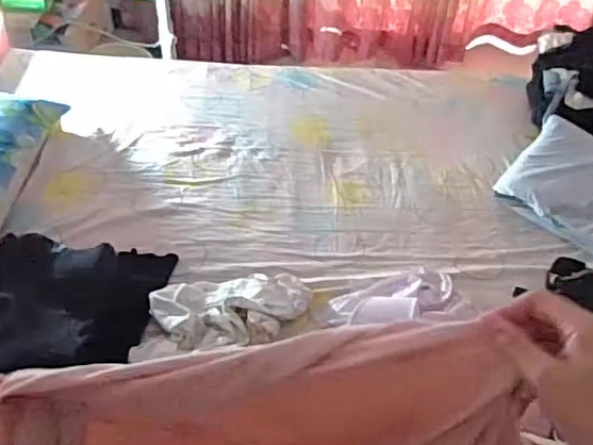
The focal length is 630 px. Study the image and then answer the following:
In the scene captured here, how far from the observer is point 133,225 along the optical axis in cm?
144.8

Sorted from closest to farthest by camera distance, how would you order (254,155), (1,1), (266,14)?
(254,155), (1,1), (266,14)

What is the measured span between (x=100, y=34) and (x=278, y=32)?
0.849m

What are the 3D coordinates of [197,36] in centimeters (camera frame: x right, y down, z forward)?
(-41.1, -77.3, 266.2)

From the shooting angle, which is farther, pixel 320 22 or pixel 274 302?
pixel 320 22

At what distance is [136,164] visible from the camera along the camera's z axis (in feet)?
5.239

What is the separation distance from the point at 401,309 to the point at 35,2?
5.293ft

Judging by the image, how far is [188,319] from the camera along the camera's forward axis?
1.247m

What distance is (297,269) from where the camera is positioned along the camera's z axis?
1385 millimetres

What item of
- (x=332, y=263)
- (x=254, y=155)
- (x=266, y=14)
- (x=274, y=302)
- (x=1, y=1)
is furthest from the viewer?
(x=266, y=14)

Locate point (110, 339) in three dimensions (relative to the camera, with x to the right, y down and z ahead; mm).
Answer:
(-352, 221, 1218)

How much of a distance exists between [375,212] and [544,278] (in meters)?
0.421

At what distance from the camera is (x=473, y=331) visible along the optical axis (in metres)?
0.391

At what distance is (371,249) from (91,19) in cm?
141.6

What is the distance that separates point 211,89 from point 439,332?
153.7 cm

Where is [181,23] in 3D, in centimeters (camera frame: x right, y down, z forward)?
(-46.6, -80.7, 260.2)

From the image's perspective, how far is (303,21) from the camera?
2.780m

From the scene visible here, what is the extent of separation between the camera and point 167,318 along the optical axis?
1242 millimetres

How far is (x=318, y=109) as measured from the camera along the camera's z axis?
1788 millimetres

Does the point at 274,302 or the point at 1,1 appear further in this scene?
the point at 1,1

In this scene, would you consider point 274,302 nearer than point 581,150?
Yes

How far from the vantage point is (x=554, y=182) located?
148.9 centimetres

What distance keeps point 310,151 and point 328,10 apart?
1310mm
